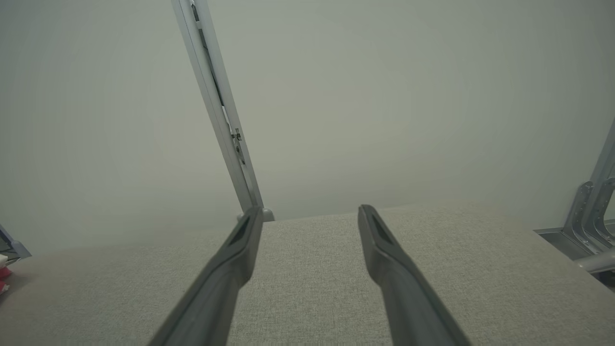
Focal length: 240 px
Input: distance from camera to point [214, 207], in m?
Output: It's 0.748 m away.
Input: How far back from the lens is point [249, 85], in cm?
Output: Roughly 59.3 cm.
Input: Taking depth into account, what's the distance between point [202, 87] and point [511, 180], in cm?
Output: It's about 86.7 cm.
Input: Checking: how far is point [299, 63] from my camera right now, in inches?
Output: Its depth is about 22.1 in.
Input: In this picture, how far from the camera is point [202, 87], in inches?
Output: Roughly 23.4 in.
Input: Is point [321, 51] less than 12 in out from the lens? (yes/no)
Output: No
